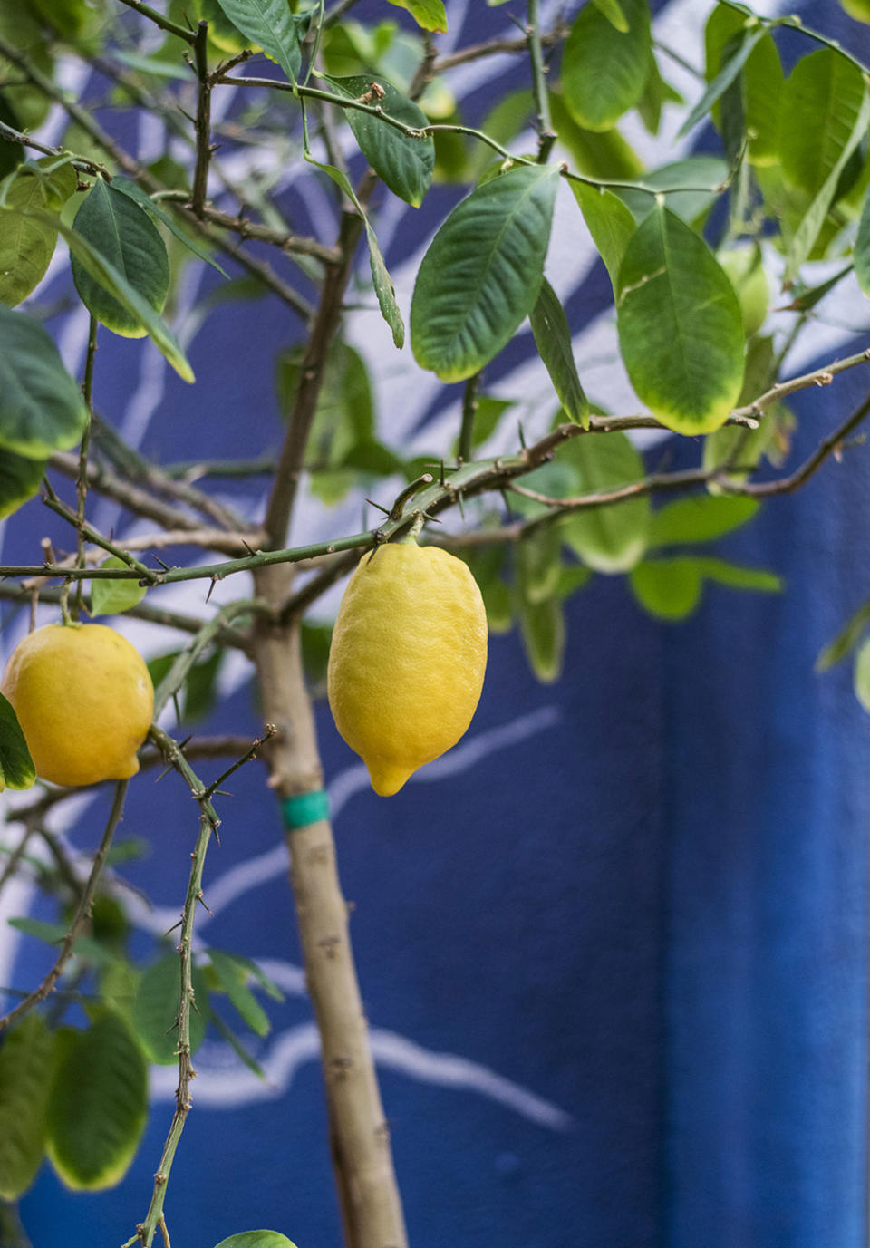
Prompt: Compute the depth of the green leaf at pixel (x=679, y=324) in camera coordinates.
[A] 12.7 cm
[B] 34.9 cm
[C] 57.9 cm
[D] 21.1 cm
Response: C

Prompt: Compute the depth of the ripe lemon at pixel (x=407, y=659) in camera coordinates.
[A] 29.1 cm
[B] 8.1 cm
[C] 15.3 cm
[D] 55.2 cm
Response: D

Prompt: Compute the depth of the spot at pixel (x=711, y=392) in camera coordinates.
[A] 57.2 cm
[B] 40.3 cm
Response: A

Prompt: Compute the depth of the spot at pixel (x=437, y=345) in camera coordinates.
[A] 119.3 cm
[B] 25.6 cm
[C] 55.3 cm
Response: C

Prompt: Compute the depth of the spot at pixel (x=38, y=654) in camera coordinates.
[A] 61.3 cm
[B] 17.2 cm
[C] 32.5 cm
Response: A

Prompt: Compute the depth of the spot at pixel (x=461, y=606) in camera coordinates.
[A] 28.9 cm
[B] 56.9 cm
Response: B

